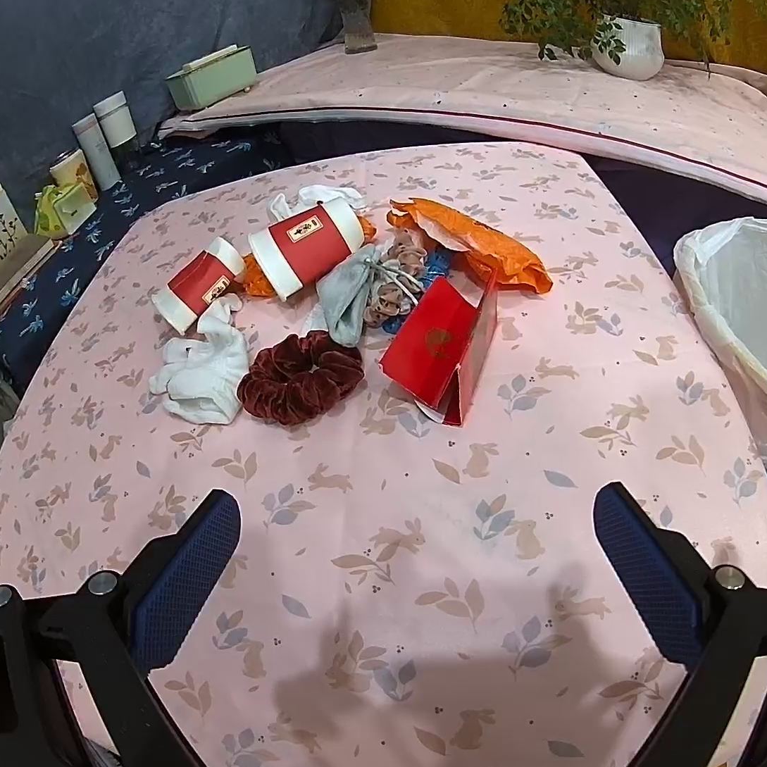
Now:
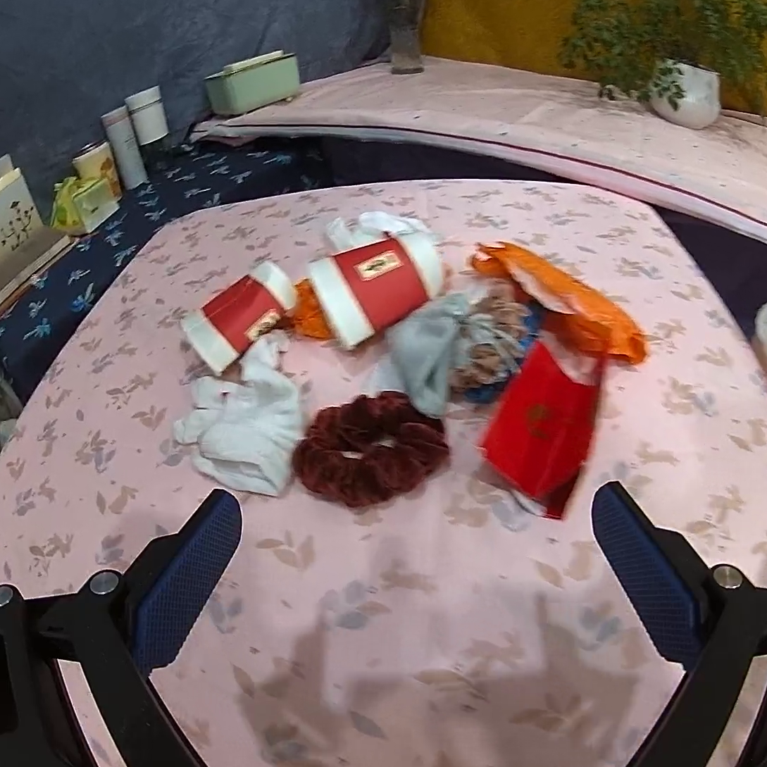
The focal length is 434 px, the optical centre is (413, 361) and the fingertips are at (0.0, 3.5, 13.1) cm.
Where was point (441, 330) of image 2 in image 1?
[353, 275]
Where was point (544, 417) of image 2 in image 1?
[445, 341]
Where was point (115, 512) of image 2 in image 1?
[104, 457]
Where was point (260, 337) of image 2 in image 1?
[214, 300]
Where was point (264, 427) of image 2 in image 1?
[217, 369]
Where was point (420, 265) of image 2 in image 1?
[339, 224]
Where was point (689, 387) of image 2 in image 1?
[595, 310]
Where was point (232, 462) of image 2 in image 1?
[192, 399]
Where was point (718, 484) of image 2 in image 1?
[620, 395]
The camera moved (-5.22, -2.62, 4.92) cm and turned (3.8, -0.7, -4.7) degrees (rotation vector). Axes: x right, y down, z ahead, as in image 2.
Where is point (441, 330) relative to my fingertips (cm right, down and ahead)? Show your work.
Match in image 1: (353, 275)
Lens distortion: small
Corrected for the turn = (353, 275) rotated by (-3.8, 0.7, 4.7) degrees = (365, 300)
Shift in x = 365 - 441 = -76 px
Pixels from centre = 365 - 413 = -48 px
Depth = (focal length * move right - pixels from centre * move ahead) / shift = (434 * (-5.22) - (-48) * 4.92) / (-76) = (-2265.48 - (-236.16)) / (-76) = -2029.32 / (-76) = 26.7 cm
Right of the camera = (x - centre x) * depth / focal length = (441 - 413) * 26.7 / 434 = 1.7 cm
Down from the camera = (y - centre y) * depth / focal length = (330 - 361) * 26.7 / 434 = -1.9 cm
Offset = (right, down, depth) - fingertips = (1.7, -1.9, 26.7) - (0.0, 3.5, 13.1) = (1.7, -5.4, 13.6) cm
Is that point where the fingertips would close? no
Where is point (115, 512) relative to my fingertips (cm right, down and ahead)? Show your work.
Match in image 1: (104, 457)
Lens distortion: too large to triangulate
Depth by eye ≈ 23.0 cm
Right of the camera ≈ -20.2 cm
Down from the camera ≈ 10.2 cm
Offset = (right, down, depth) - fingertips = (-20.2, 10.2, 23.0) - (0.0, 3.5, 13.1) = (-20.2, 6.7, 9.9) cm
Is that point where the fingertips would close? no
